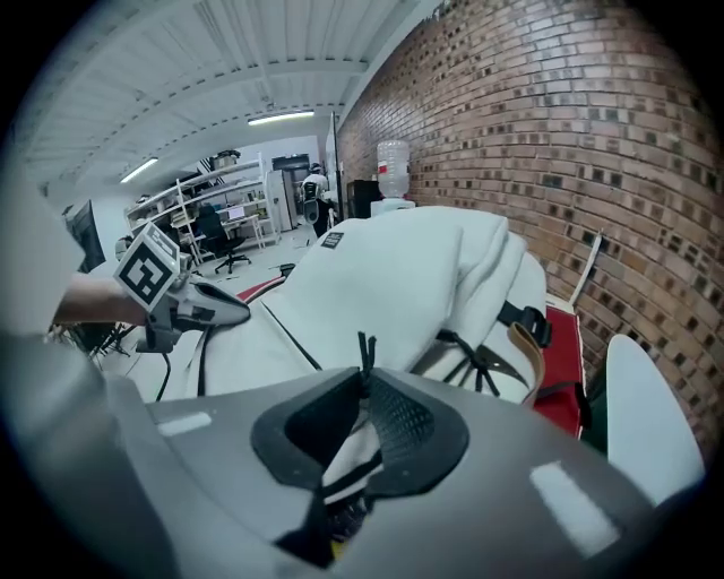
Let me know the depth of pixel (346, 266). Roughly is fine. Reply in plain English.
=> The depth is 20cm.
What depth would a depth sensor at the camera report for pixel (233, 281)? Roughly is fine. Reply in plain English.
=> Approximately 216cm.
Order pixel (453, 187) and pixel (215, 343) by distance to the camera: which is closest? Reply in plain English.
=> I'd say pixel (215, 343).
